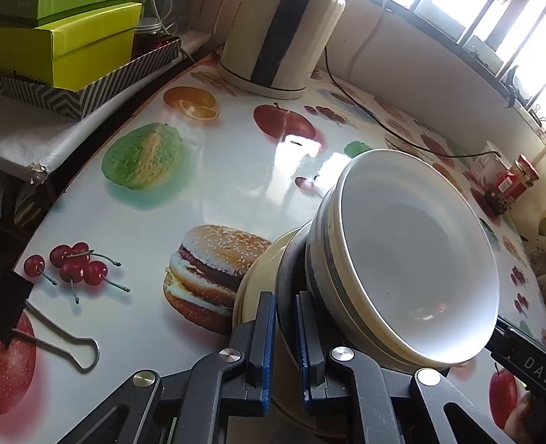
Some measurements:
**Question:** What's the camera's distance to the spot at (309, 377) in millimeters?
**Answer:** 71mm

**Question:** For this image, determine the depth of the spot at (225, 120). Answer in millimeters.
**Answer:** 296mm

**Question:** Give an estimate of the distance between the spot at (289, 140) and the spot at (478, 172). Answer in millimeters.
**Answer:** 492mm

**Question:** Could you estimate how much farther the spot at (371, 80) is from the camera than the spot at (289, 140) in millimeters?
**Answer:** 227mm

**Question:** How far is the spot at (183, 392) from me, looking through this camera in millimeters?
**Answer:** 65mm

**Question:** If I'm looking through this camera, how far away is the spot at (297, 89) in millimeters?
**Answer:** 378mm

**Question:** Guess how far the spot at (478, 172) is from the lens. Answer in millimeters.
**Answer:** 505mm

